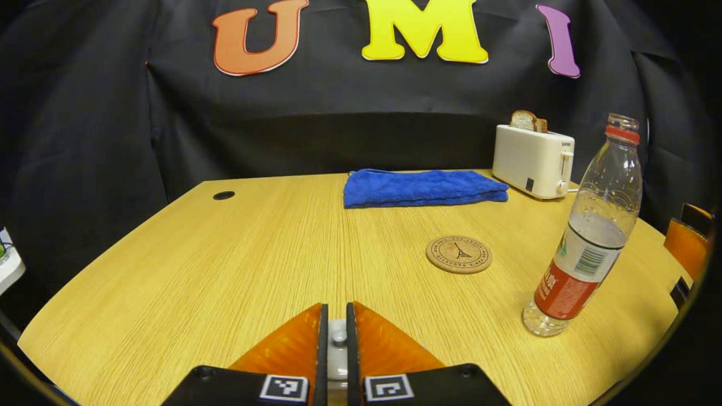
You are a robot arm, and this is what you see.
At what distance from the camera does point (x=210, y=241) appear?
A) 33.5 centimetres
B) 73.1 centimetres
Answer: A
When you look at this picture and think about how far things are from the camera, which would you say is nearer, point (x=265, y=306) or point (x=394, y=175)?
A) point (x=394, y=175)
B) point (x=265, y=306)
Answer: B
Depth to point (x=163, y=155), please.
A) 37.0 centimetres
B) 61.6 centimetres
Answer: B
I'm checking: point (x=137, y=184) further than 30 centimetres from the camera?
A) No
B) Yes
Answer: B
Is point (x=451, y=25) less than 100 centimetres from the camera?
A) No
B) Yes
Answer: B
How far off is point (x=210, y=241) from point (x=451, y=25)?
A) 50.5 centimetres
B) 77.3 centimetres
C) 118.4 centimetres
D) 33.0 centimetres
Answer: B
